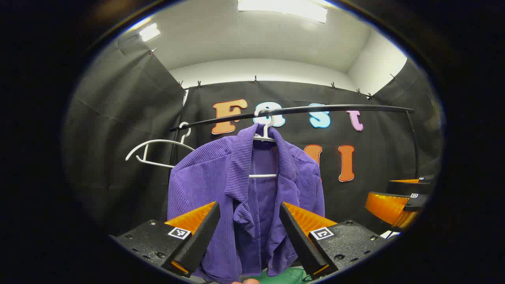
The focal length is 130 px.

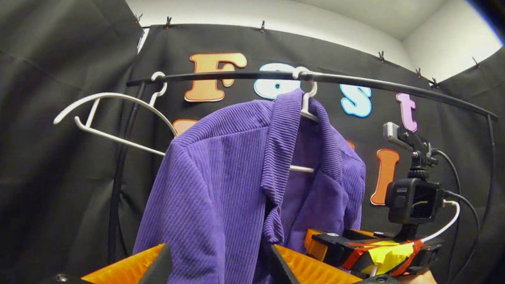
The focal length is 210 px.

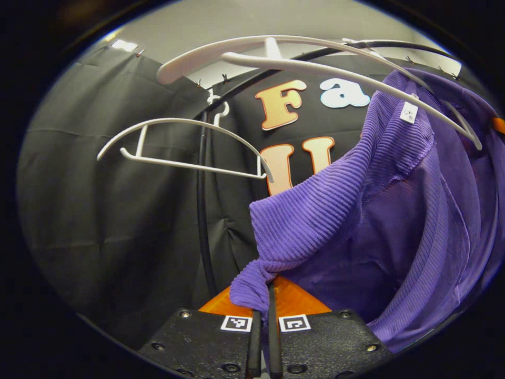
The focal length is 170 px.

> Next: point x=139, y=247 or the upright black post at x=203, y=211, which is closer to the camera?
upright black post at x=203, y=211
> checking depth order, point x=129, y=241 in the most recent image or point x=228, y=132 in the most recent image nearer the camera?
point x=228, y=132 in the most recent image
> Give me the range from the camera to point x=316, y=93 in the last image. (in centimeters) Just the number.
63.6
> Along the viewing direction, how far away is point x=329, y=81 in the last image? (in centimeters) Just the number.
60.1
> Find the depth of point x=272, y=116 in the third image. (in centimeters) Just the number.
73.1
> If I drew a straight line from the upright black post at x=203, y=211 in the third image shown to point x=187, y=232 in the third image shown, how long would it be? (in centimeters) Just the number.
43.7
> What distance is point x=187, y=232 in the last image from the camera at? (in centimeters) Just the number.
65.0
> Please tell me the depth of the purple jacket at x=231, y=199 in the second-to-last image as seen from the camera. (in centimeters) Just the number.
21.4
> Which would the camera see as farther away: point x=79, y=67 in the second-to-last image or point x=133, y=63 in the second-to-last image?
point x=133, y=63 in the second-to-last image
